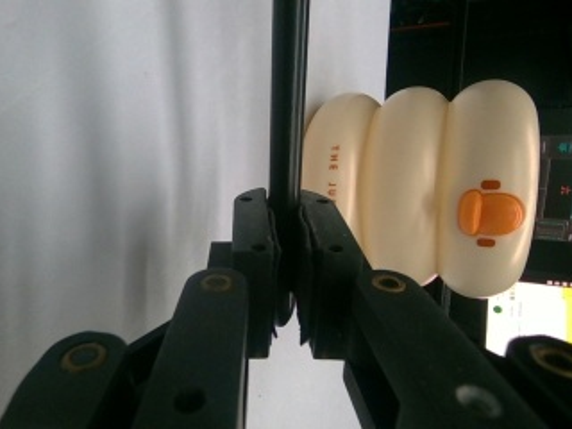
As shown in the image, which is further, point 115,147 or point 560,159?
point 560,159

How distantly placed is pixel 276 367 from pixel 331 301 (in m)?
0.124

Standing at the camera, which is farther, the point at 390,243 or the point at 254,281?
the point at 390,243

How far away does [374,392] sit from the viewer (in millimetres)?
66

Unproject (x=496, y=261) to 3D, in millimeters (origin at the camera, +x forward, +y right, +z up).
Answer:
(161, 82, -19)

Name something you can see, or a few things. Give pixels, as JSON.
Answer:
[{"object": "brush handle", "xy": [286, 108]}]

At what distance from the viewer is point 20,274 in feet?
0.230

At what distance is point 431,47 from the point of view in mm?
1762

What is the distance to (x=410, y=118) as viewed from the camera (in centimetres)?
17.4

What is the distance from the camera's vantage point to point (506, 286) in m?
0.176

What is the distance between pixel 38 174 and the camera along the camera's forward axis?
0.237ft

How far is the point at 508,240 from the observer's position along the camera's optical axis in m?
0.155

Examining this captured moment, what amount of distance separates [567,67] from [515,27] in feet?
0.978

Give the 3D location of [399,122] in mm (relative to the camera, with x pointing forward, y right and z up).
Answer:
(175, 49, 40)

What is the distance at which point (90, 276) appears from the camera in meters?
0.085

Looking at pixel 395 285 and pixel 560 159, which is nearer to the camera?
pixel 395 285

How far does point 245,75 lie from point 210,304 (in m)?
0.105

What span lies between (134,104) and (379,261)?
0.424 ft
